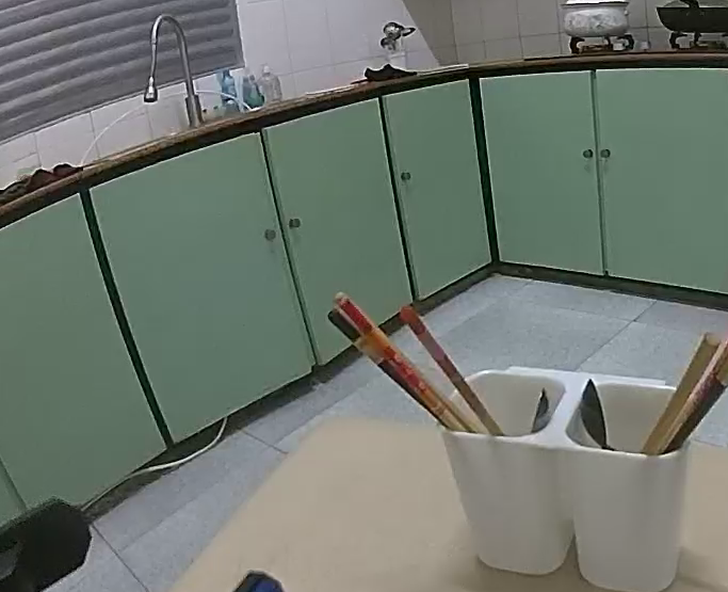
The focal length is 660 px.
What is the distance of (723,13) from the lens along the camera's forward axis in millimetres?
1626

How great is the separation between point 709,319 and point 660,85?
71.0 cm

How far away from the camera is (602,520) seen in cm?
34.3

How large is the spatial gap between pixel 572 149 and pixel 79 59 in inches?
63.00

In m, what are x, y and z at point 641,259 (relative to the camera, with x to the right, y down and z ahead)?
(0.858, -0.129, 1.922)

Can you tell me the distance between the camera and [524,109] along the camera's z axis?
2058 millimetres

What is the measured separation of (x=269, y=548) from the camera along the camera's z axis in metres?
0.495

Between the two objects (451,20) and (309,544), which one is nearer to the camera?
(309,544)

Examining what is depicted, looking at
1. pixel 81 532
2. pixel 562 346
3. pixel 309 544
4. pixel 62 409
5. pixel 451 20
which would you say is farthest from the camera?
pixel 451 20

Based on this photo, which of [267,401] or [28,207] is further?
[267,401]

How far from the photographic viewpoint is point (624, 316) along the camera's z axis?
1849 millimetres

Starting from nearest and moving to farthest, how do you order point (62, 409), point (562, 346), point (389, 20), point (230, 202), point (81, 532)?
1. point (81, 532)
2. point (62, 409)
3. point (230, 202)
4. point (562, 346)
5. point (389, 20)

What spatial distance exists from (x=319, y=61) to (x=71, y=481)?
1.677 m

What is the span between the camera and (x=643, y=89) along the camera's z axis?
1711 millimetres

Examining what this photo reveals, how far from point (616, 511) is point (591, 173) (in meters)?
1.790

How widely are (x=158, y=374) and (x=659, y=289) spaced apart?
1.503m

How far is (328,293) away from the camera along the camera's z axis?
1.877m

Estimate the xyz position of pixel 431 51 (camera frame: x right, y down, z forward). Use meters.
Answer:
(0.236, -1.069, 2.728)

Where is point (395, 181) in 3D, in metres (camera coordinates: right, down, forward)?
(0.088, -0.351, 2.013)

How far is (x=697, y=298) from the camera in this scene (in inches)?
71.24

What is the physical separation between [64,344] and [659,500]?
141.7 centimetres

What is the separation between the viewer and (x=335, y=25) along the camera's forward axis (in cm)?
240.3

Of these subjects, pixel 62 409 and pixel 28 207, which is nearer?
pixel 28 207
